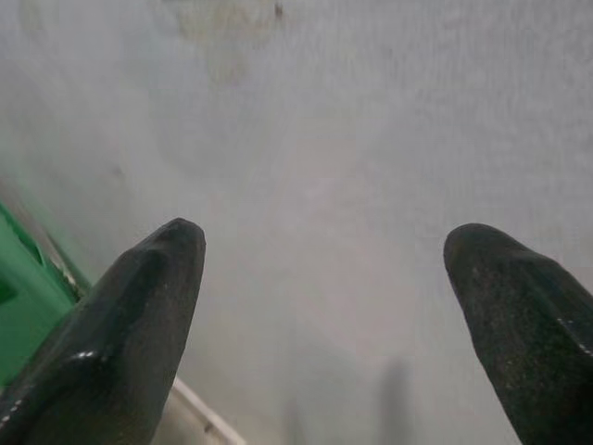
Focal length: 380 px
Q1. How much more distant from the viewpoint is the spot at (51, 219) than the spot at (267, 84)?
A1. approx. 76.1 centimeters

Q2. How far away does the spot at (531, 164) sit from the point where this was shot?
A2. approx. 13.6 centimeters

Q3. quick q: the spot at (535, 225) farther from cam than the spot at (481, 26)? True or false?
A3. true

